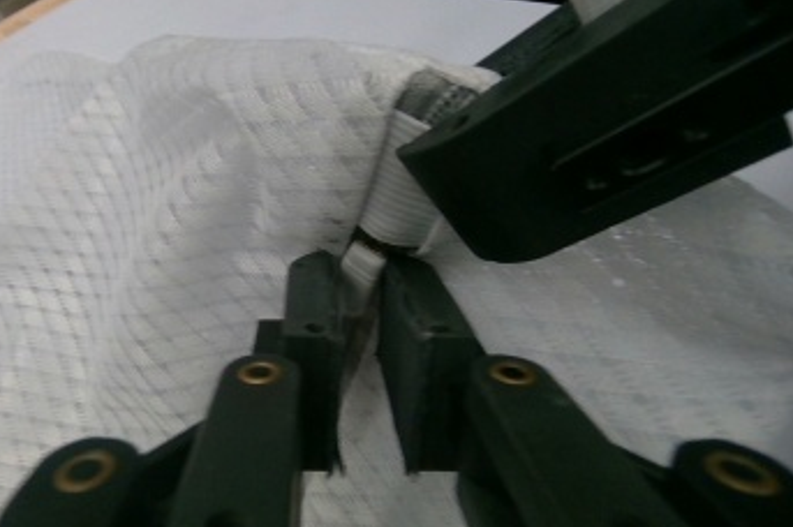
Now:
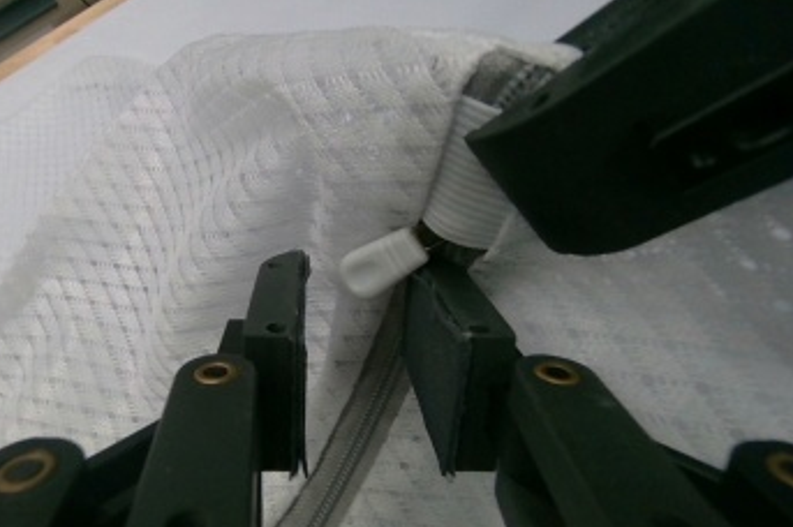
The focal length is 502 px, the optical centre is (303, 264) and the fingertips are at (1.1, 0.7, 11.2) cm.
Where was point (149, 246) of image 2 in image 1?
[101, 252]
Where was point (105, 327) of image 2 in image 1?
[56, 335]
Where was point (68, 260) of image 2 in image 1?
[19, 267]
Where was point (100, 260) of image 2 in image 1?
[52, 267]
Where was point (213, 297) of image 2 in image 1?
[167, 302]
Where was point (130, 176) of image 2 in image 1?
[82, 183]
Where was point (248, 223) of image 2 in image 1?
[189, 225]
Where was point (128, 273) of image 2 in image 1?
[80, 280]
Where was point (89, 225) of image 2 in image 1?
[40, 232]
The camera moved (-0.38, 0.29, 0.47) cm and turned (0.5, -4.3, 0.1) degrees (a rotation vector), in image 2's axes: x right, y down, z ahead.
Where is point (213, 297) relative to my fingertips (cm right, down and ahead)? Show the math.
Match in image 1: (167, 302)
Lens distortion: small, but the point shifts too little to triangulate reliably
Estimated depth ≈ 12.6 cm
Right of the camera = (x − centre x) × depth / focal length = (213 − 303) × 12.6 / 502 = -2.3 cm
Down from the camera = (y − centre y) × depth / focal length = (297 − 264) × 12.6 / 502 = 0.8 cm
From the fingertips = (right, down, depth) − fingertips = (-2.3, 0.8, 12.6) − (1.1, 0.7, 11.2) = (-3.4, 0.1, 1.4) cm
Would closing now pinch that exact spot? maybe
